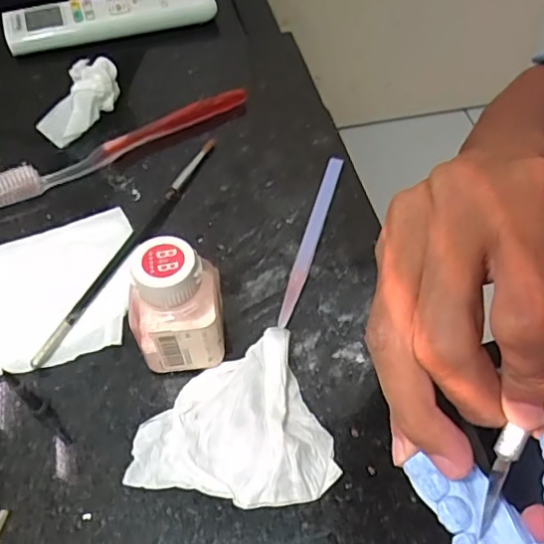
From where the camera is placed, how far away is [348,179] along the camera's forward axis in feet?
1.265

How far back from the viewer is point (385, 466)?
26.8 cm

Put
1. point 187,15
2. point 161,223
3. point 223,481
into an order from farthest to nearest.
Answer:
point 187,15
point 161,223
point 223,481

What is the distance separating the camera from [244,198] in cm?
37.9

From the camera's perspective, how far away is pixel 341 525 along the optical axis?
0.256 metres

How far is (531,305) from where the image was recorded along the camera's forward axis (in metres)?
0.143

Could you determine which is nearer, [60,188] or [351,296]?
[351,296]

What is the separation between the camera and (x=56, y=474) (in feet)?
0.901

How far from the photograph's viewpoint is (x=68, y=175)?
0.384m

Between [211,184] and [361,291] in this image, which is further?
[211,184]

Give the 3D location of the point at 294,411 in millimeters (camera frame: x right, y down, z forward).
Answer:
(12, 71, 288)

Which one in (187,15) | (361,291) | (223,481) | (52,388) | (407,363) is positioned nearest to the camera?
(407,363)

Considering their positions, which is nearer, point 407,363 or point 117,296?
point 407,363

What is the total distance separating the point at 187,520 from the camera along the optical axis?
0.260 m

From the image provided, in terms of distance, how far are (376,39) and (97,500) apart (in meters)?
1.511

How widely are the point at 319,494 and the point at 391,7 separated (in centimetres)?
151.9

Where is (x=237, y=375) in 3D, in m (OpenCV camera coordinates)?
(-0.018, 0.054, 0.296)

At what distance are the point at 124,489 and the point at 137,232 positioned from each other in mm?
155

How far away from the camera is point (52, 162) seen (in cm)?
41.9

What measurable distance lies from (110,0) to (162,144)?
18.5cm

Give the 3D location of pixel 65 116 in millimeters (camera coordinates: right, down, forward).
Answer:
(-139, -104, 404)

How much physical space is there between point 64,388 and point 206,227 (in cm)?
12.7

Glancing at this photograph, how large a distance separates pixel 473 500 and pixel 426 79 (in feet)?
5.533
